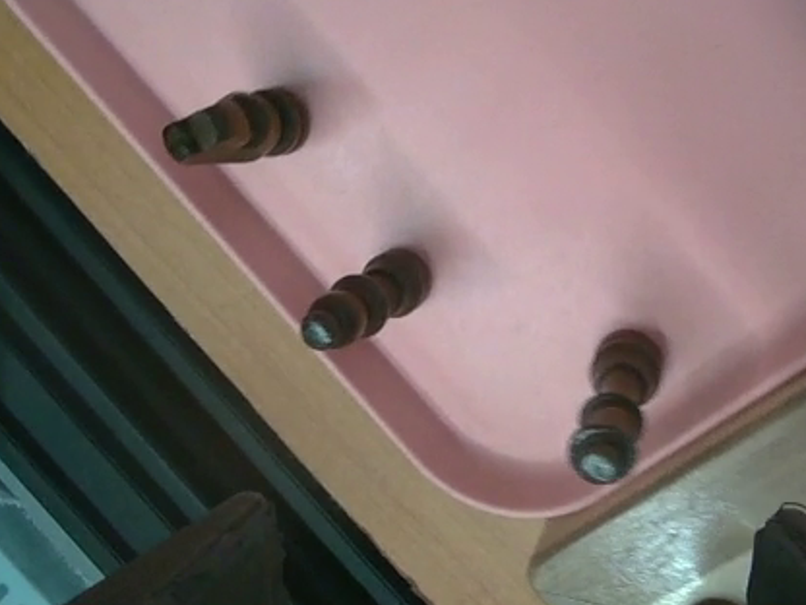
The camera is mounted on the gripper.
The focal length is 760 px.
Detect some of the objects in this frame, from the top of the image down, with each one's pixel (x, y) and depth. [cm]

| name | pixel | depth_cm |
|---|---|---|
| brown wooden chess piece | [264, 123] | 17.0 |
| brown wooden chess piece | [394, 284] | 17.9 |
| brown wooden chess piece | [626, 365] | 16.9 |

